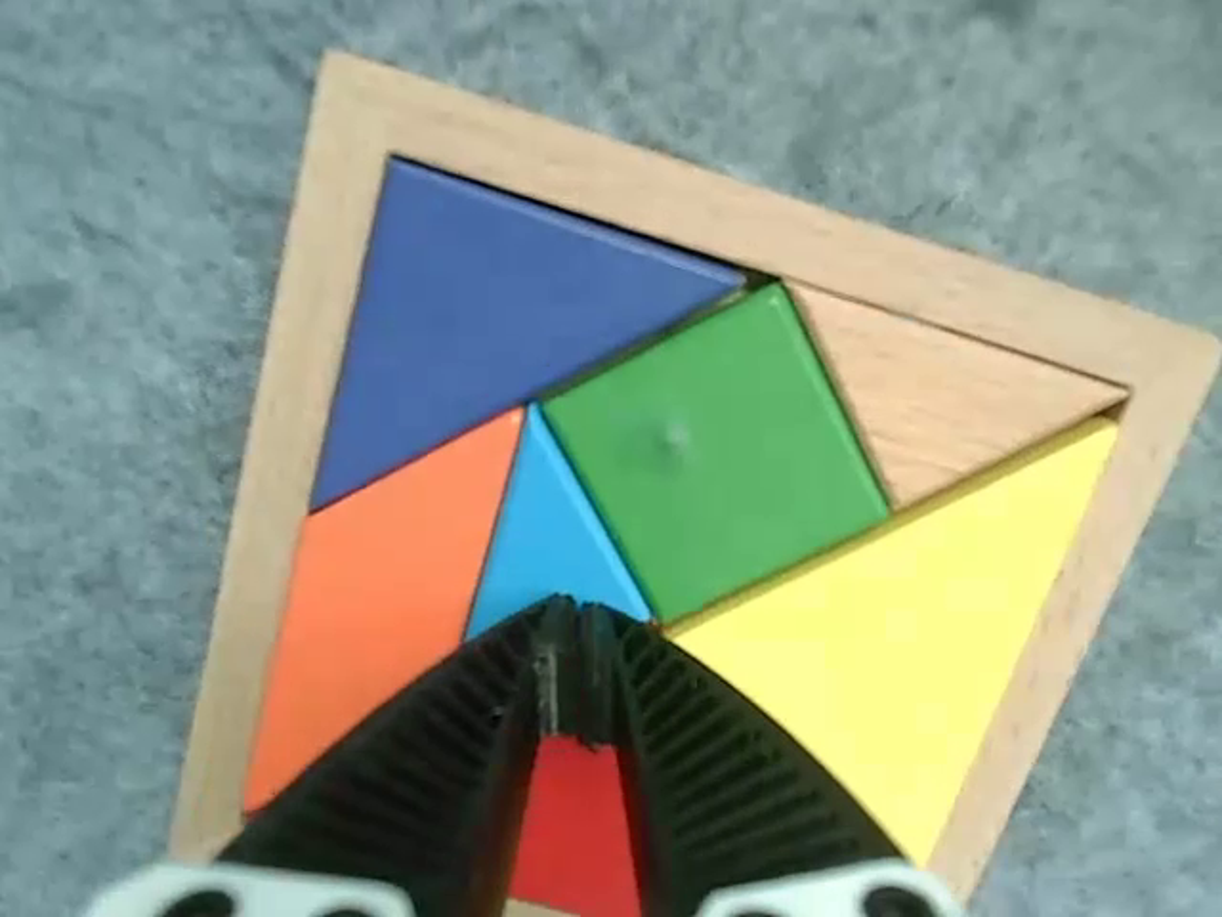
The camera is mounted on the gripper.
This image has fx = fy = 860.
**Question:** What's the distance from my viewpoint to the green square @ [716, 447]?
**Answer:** 11.4 cm.

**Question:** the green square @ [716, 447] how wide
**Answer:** 3.4 cm.

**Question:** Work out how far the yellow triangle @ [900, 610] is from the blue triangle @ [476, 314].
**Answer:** 7.0 cm.

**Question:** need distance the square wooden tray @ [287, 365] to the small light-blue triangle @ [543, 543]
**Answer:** 4.1 cm.

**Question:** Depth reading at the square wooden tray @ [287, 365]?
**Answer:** 11.3 cm.

